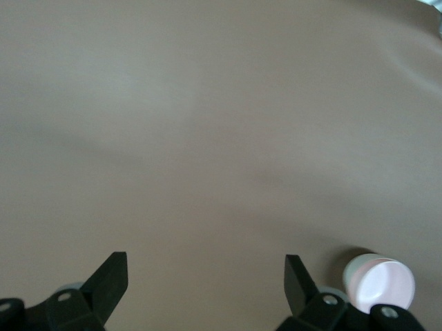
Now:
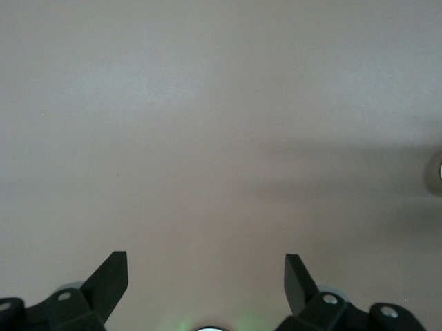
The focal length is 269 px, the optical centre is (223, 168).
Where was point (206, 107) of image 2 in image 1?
[114, 128]
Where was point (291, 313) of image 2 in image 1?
on the gripper
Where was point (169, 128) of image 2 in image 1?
[68, 139]
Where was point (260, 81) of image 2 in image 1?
[180, 119]
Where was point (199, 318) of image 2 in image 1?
out of view
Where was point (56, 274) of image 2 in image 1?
out of view
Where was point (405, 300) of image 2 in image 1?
out of view
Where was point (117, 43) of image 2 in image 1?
[34, 29]
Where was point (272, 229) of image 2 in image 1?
[152, 282]
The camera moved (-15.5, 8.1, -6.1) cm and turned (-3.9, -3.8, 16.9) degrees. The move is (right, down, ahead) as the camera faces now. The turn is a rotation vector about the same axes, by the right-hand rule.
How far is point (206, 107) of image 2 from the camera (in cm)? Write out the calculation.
Match in image 1: (114, 128)
Lens distortion: small
Without the rotation = (114, 128) rotated by (3.9, 3.8, -16.9) degrees = (124, 141)
Parallax in x = 124 - 206 = -82 px
Pixels from centre = 124 - 223 = -99 px
Depth = (focal length * move right - pixels from centre * move ahead) / parallax = (269 * (-15.5) - (-99) * (-6.1)) / (-82) = (-4169.5 - 603.9) / (-82) = -4773.4 / (-82) = 58.2 cm
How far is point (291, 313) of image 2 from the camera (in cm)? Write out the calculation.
Match in image 1: it moves with the camera, so can't triangulate
Estimated depth: about 67.5 cm
